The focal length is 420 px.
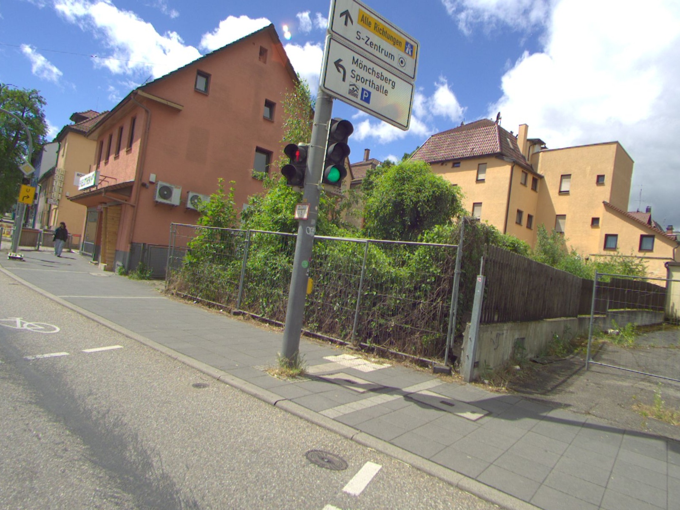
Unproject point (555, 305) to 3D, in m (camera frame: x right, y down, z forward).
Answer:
(5.20, 1.18, 9.85)

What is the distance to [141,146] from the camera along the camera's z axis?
1617 centimetres

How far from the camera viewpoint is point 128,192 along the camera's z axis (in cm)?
1616

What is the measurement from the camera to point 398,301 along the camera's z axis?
7.28 metres

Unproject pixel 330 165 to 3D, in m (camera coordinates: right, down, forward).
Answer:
(-0.12, -1.08, 5.29)

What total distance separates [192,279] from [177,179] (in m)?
7.12

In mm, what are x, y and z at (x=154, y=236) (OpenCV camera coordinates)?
(-7140, -692, 16586)

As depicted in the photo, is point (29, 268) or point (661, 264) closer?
point (29, 268)

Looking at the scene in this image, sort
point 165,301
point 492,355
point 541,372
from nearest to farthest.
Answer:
point 492,355
point 541,372
point 165,301

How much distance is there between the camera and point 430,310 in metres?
6.70

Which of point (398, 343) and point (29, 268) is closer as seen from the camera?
point (398, 343)

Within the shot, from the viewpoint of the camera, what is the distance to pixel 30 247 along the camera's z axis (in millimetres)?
22292

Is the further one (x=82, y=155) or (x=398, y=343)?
(x=82, y=155)

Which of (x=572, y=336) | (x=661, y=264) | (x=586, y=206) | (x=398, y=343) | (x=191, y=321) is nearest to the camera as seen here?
(x=398, y=343)

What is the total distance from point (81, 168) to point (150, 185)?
2132 cm

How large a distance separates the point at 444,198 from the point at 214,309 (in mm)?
6852

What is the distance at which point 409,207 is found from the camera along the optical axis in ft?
38.5

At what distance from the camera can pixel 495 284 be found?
6.50m

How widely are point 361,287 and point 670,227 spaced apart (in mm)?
54712

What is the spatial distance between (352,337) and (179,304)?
5.09 m

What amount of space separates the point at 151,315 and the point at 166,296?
3.22 meters

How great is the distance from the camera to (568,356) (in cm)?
977

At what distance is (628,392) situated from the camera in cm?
679
